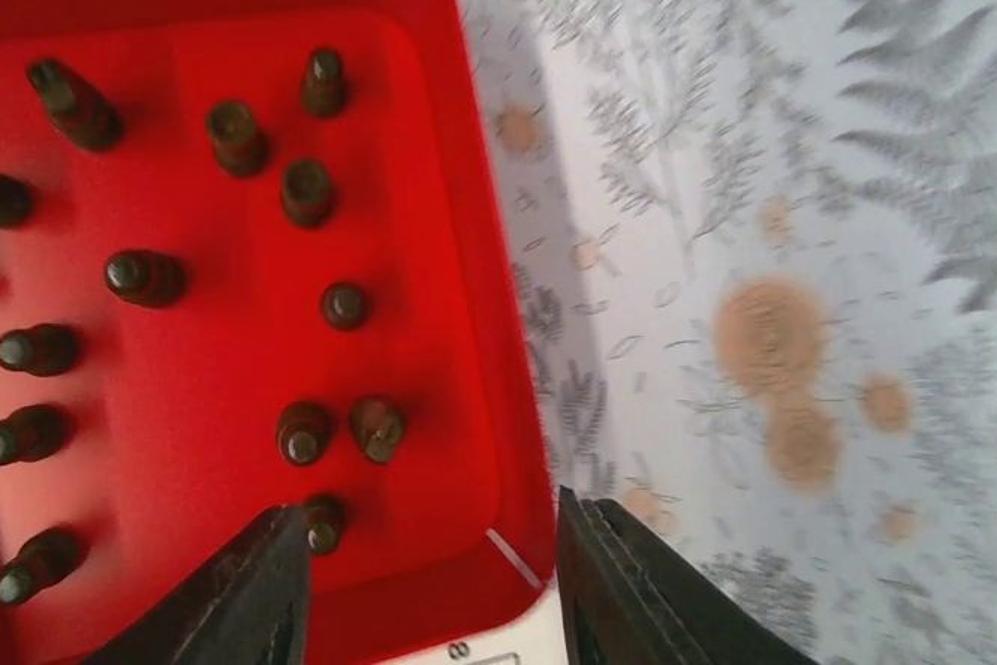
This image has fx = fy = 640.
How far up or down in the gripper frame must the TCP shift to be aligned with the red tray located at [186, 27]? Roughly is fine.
Up 7 centimetres
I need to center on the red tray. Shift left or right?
Left
